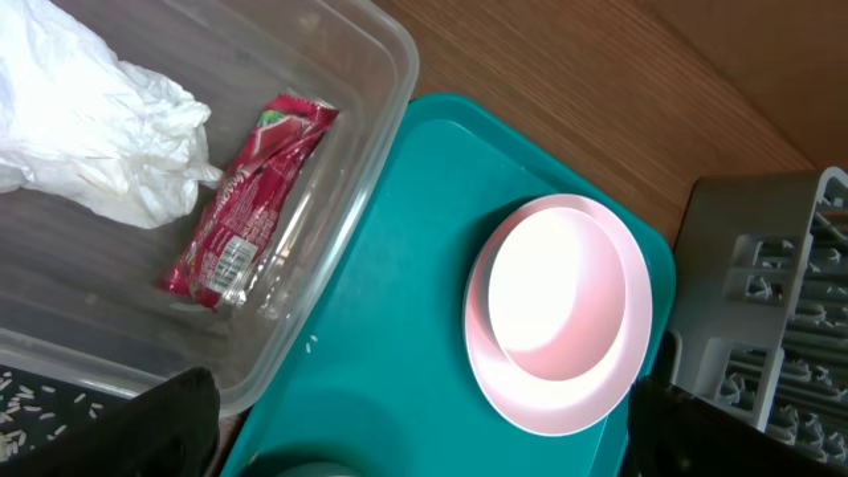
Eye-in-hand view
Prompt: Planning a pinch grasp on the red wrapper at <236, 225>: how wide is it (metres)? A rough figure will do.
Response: It's about 0.04 m across.

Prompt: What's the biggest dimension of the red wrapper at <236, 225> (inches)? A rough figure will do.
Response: Around 5 in long.

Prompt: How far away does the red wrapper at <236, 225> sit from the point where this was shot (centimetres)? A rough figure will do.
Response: Depth: 24 cm.

